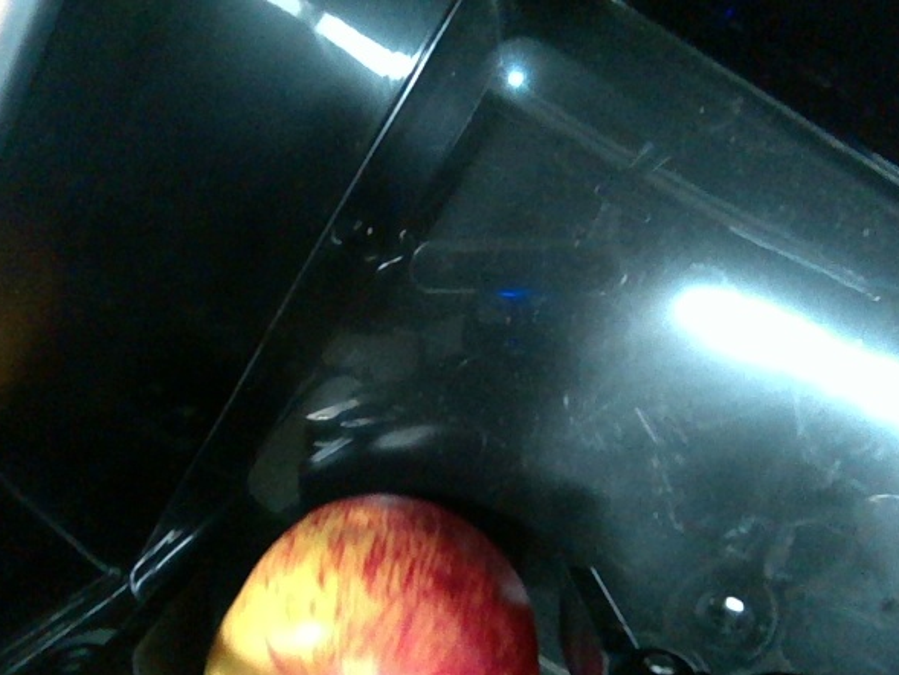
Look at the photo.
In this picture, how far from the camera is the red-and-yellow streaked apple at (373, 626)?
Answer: About 4 inches.
